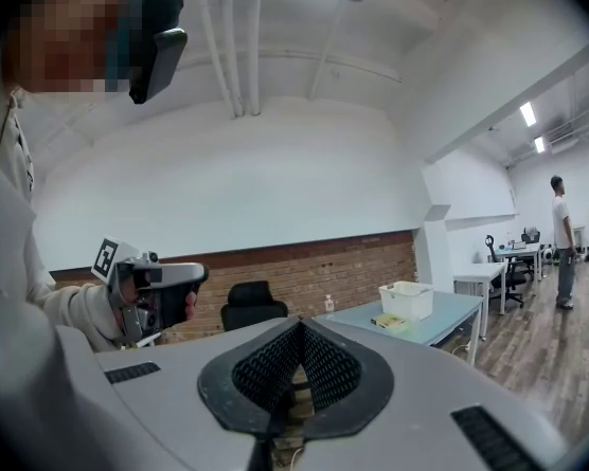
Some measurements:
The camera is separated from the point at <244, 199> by 124.5 cm.
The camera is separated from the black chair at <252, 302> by 107.2 cm.
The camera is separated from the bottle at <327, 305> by 115.8 cm.
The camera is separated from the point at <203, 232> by 116.1 cm.
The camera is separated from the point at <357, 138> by 153.4 cm.
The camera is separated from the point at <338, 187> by 139.0 cm.
